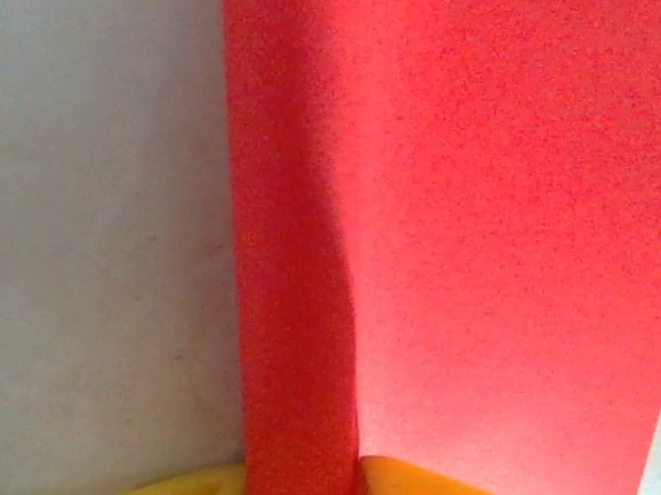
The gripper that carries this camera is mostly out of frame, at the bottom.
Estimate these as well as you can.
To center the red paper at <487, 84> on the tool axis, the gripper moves 2cm to the right and 6cm up.
